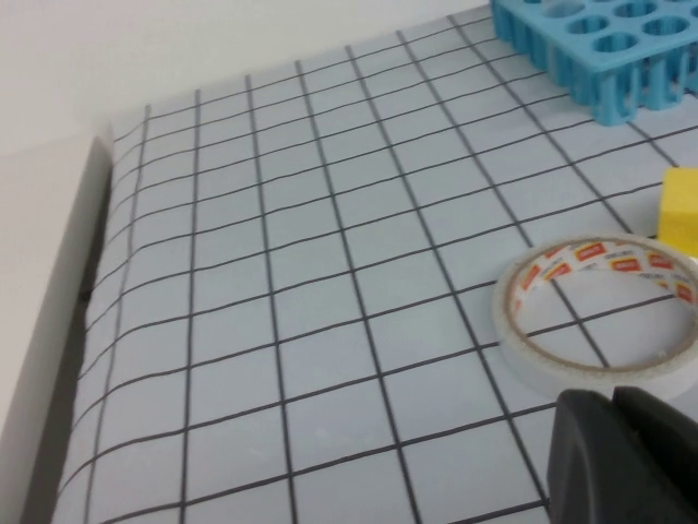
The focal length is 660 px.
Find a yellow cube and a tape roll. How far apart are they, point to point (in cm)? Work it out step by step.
Yellow cube: pixel (680, 195), depth ≈ 29.9 cm
Tape roll: pixel (549, 373), depth ≈ 26.3 cm
Gap in the image plane ≈ 10.1 cm
Depth gap = 29.9 − 26.3 = 3.6 cm
Total distance = √(gap in the image plane² + depth gap²) = √(10.1² + 3.6²) = 10.7 cm
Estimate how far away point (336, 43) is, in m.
0.571
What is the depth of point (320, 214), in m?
0.408
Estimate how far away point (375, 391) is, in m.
0.298
